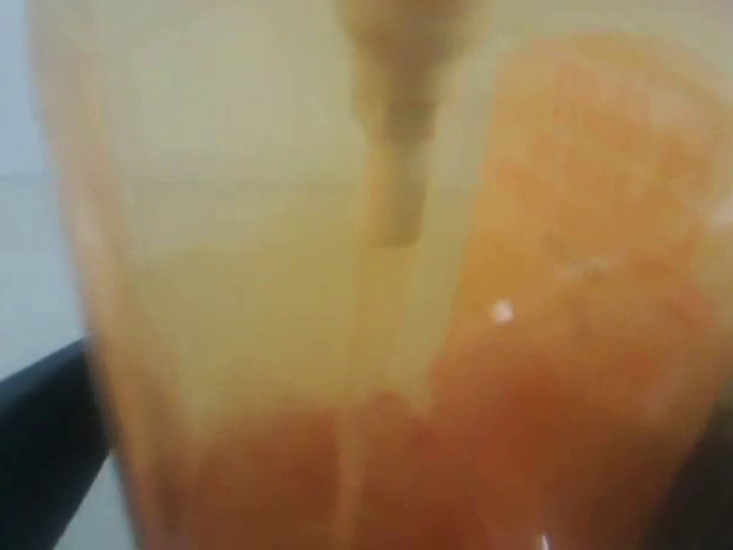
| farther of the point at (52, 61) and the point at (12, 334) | point at (52, 61) |
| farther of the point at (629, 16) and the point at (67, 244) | point at (629, 16) |
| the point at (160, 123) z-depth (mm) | 431 |
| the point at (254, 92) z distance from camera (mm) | 428 |
